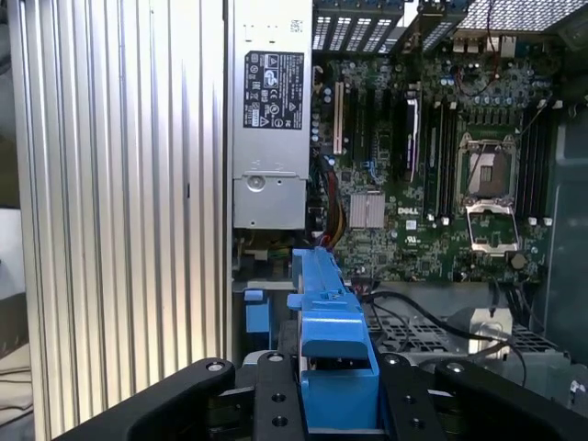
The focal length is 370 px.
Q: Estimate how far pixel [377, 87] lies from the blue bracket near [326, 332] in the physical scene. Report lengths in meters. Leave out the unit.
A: 0.416
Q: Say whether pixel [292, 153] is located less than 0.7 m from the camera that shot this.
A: Yep
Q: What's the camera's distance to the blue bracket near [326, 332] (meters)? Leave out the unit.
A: 0.113
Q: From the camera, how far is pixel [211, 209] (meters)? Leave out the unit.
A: 0.502
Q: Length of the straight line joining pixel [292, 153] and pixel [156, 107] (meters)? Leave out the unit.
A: 0.263
